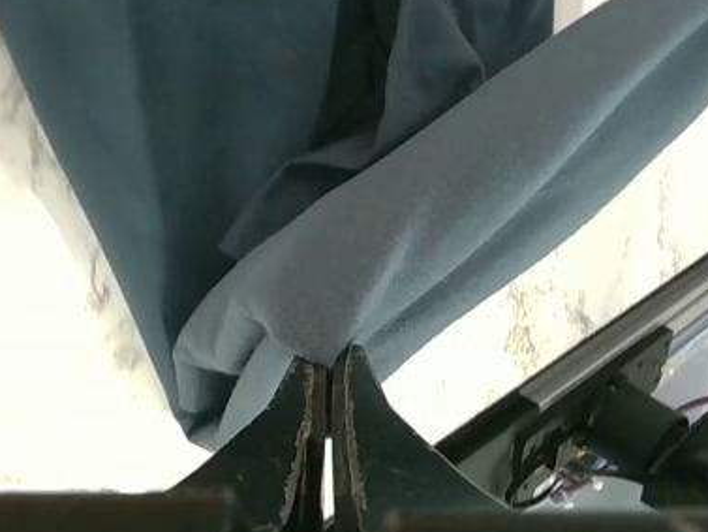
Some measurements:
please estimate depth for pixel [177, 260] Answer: 0.253 m
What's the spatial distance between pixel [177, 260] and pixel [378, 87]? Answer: 0.096 m
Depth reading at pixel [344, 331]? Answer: 0.142 m
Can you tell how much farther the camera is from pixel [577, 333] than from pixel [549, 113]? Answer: 0.339 m
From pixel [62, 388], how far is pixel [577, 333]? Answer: 0.380 m
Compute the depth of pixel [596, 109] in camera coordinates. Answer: 0.201 m
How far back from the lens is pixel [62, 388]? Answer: 0.261 m
